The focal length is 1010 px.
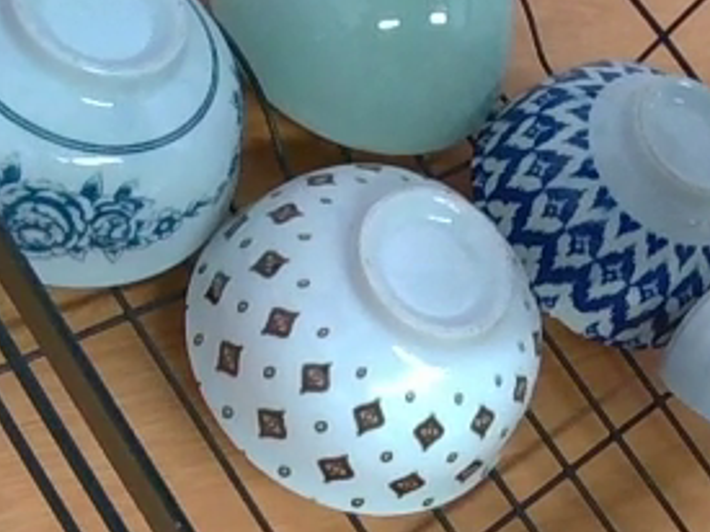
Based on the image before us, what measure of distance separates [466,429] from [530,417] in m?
0.090

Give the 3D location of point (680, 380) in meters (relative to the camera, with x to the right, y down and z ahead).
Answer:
(0.107, 0.038, 0.327)

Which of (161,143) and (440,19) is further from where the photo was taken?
(440,19)

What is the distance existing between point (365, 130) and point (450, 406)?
11.1 centimetres

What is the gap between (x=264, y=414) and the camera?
0.934ft

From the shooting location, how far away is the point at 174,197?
0.934 ft

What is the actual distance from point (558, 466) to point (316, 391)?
126 millimetres

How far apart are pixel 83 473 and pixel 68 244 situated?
3.03 inches

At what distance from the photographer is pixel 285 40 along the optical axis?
34.7 cm

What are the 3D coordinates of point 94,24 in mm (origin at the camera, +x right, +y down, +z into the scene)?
(-71, -66, 284)

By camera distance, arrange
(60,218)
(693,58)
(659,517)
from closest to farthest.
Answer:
(60,218)
(659,517)
(693,58)

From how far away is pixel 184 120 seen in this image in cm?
28.7

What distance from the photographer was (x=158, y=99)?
0.929 ft

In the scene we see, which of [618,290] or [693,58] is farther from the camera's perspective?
[693,58]

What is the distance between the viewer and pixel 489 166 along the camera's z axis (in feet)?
1.164

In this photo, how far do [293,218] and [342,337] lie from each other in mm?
36

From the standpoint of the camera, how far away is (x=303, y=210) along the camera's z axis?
0.289 meters

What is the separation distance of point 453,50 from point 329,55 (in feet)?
0.134

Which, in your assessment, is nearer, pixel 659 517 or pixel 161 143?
pixel 161 143

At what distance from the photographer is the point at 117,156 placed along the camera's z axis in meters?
0.276

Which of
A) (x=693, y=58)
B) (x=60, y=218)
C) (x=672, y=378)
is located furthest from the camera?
(x=693, y=58)

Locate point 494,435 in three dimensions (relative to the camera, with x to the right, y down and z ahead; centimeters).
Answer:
(4.0, 4.9, 28.7)

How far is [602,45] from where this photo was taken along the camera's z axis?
48.0 cm
